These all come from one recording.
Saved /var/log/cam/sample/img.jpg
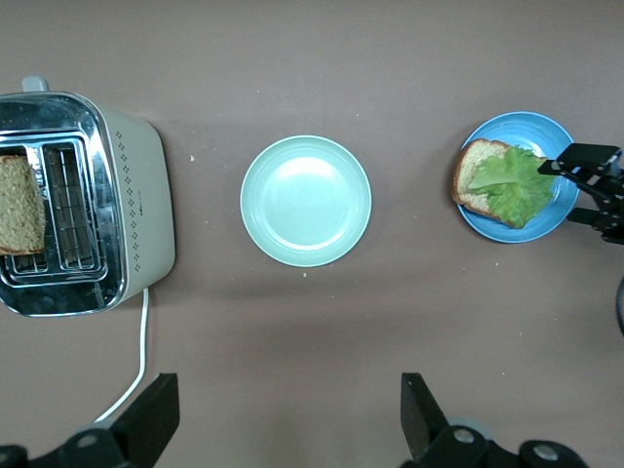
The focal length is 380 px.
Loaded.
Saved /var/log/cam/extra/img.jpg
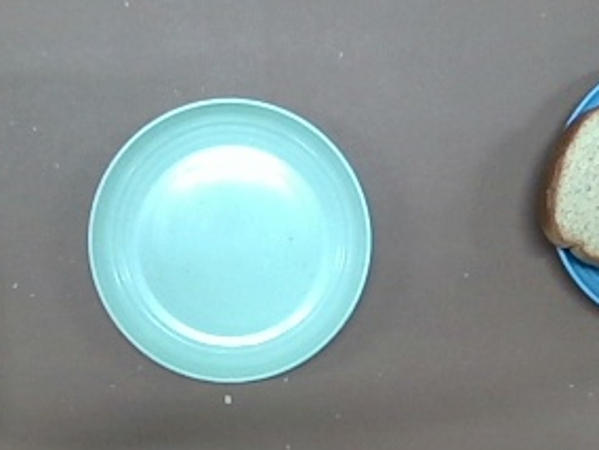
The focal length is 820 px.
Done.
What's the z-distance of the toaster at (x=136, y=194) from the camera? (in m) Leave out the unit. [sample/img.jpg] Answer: 0.459
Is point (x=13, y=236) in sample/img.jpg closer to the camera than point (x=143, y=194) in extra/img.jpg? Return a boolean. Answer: true
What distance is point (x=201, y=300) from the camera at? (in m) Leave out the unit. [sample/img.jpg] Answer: 0.613
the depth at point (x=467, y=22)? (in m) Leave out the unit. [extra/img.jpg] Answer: 0.603
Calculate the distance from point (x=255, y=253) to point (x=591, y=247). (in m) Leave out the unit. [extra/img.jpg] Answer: 0.232
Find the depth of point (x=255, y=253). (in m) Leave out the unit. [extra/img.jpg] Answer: 0.587
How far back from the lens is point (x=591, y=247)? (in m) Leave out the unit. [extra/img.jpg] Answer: 0.570
